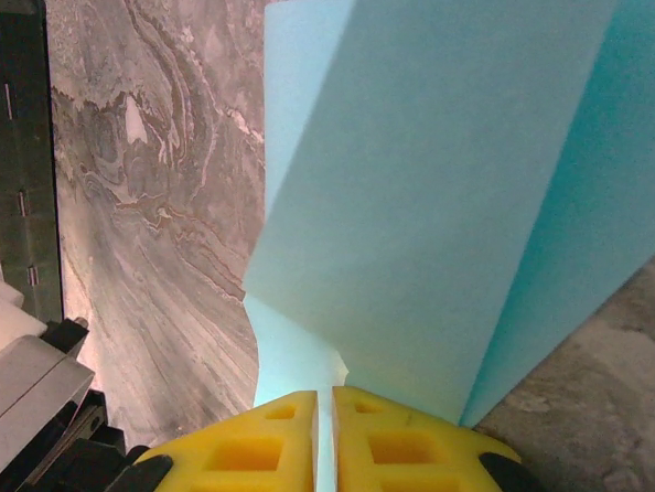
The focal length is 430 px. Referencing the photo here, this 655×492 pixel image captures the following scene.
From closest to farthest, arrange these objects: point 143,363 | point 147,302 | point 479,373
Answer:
point 479,373, point 147,302, point 143,363

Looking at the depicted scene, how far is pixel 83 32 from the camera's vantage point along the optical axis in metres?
0.185

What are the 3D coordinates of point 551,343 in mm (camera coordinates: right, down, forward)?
(31, 13, 59)

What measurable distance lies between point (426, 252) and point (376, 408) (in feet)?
0.103

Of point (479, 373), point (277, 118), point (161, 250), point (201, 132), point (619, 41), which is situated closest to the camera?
point (619, 41)

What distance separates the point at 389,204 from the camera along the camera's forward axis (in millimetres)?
75

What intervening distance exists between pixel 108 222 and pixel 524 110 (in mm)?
212

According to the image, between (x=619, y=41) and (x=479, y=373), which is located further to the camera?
(x=479, y=373)

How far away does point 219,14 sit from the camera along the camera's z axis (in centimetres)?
10.3

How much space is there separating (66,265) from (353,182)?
0.334 m

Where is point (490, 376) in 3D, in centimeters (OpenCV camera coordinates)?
(2.5, 2.0, 6.7)

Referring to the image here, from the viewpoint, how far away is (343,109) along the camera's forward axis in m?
0.078

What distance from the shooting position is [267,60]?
0.092 metres

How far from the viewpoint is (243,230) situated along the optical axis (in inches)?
4.54

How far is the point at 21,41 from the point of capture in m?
0.228

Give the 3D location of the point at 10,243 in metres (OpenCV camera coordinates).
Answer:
(-0.236, -0.002, 0.314)

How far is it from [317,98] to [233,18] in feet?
0.117

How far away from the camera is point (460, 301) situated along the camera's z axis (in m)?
0.068

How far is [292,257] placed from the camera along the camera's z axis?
0.100 m

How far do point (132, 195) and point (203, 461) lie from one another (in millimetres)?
143

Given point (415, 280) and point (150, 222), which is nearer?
point (415, 280)

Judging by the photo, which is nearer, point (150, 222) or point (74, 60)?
point (150, 222)

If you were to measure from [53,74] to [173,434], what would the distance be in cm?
20.8
